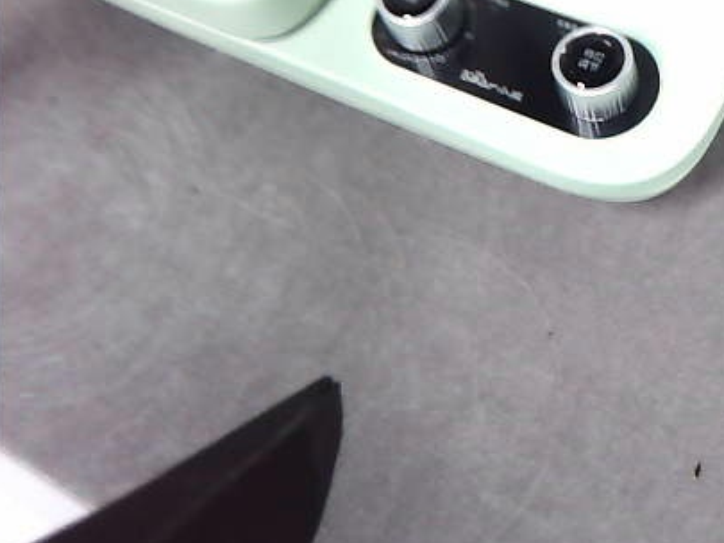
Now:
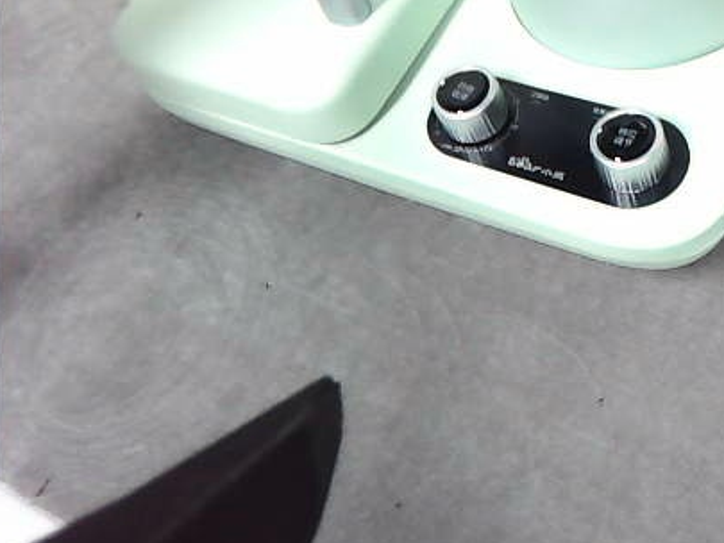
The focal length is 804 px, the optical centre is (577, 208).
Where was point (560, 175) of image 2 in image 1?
[518, 96]
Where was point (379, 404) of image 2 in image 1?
[317, 325]
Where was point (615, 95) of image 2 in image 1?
[581, 6]
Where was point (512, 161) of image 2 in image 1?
[465, 75]
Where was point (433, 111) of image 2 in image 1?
[378, 12]
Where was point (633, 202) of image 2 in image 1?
[596, 132]
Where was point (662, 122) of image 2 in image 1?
[632, 43]
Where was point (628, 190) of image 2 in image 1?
[591, 118]
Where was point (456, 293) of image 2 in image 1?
[401, 211]
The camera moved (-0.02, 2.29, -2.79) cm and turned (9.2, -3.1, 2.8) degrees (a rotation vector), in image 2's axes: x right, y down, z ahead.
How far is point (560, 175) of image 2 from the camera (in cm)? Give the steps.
Same point in image 1: (518, 96)
Lens distortion: small
Without the rotation = (518, 96) rotated by (-9.2, 3.1, -2.8) degrees = (560, 228)
Shift in y = 228 - 175 = 53 px
Pixels from centre = 228 - 208 = 20 px
Depth = (focal length · move down - pixels from centre · move ahead) / shift = (804 · 2.29 - 20 · (-2.79)) / 53 = (1841.16 - (-55.8)) / 53 = 1896.96 / 53 = 35.8 cm
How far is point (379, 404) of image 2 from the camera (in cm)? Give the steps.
Same point in image 1: (317, 325)
Lens distortion: small
Without the rotation = (317, 325) rotated by (-9.2, 3.1, -2.8) degrees = (365, 470)
Shift in y = 470 - 404 = 66 px
Pixels from centre = 470 - 208 = 262 px
Depth = (focal length · move down - pixels from centre · move ahead) / shift = (804 · 2.29 - 262 · (-2.79)) / 66 = (1841.16 - (-730.98)) / 66 = 2572.14 / 66 = 39.0 cm
